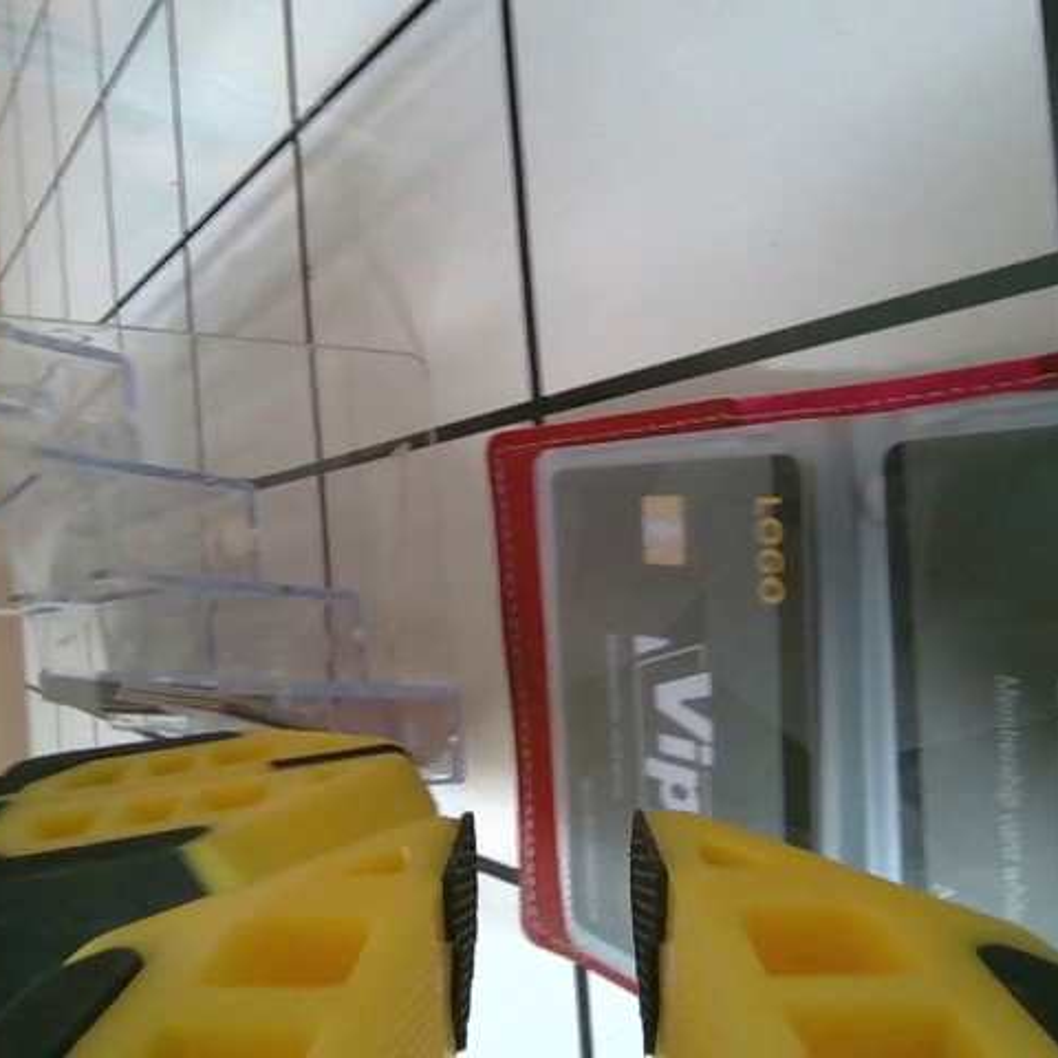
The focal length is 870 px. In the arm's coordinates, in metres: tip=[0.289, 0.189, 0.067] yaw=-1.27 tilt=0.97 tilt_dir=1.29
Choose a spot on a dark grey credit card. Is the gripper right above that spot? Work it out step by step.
Dark grey credit card: pixel (679, 589)
Where the gripper would land: (812, 778)
Offset right in the image ≈ -0.023 m
Offset up in the image ≈ 0.026 m
Image right, in the arm's axes = (cos(yaw), sin(yaw)) = (cos(-1.27), sin(-1.27)) = (0.296, -0.955)
Image up, in the arm's axes = (-sin(yaw), cos(yaw)) = (0.955, 0.296)
Move = offset right × image right + offset up × image up = -0.023 × (0.296, -0.955) + 0.026 × (0.955, 0.296) = (0.018, 0.030) m
New position = tip + move = (0.289, 0.189) + (0.018, 0.030) = (0.307, 0.219) m
Length of the move = √(0.018² + 0.030²) = 0.035 m
Lined up (within 0.02 m)? 0.035 ≥ 0.02, so no
